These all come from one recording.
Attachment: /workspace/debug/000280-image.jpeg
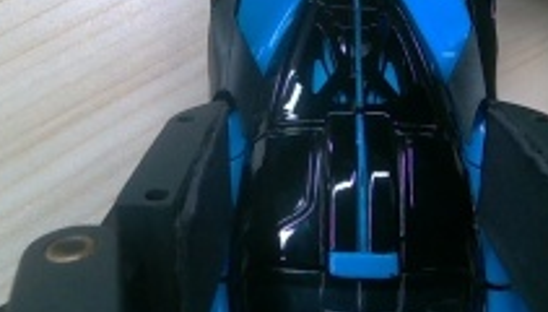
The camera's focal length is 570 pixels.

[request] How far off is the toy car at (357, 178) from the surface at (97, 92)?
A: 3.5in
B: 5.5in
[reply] A: 3.5in
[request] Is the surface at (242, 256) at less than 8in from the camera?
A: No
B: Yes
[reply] B: Yes
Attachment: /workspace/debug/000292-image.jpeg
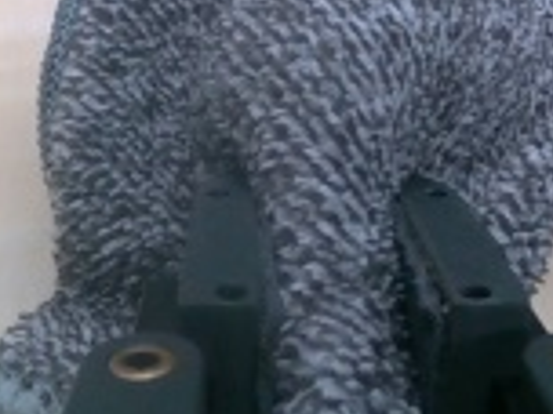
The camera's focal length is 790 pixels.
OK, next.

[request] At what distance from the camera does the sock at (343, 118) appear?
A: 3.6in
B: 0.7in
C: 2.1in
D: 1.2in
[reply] A: 3.6in
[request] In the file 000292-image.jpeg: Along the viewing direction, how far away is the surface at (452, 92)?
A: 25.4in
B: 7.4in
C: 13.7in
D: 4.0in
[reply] D: 4.0in
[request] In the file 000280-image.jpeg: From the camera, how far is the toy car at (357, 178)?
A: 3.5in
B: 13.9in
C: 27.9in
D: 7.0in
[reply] A: 3.5in
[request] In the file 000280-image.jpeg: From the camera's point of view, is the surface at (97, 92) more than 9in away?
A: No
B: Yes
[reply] A: No
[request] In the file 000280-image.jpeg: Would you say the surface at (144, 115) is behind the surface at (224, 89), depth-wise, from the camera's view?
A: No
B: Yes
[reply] B: Yes
